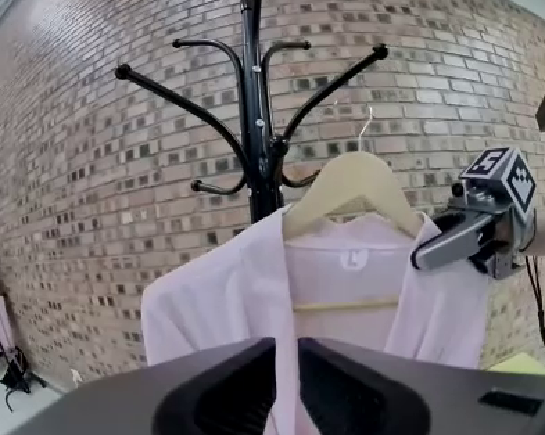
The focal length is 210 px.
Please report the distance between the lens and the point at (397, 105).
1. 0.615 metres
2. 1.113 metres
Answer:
1
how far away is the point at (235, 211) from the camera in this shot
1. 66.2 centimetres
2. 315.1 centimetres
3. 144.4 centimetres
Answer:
1
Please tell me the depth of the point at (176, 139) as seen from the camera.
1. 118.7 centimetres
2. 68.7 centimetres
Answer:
2
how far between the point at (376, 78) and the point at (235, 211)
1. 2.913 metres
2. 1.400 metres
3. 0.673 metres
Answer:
3
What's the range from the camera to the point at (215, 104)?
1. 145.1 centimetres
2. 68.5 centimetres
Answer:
2
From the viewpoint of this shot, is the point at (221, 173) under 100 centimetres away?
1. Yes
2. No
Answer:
1
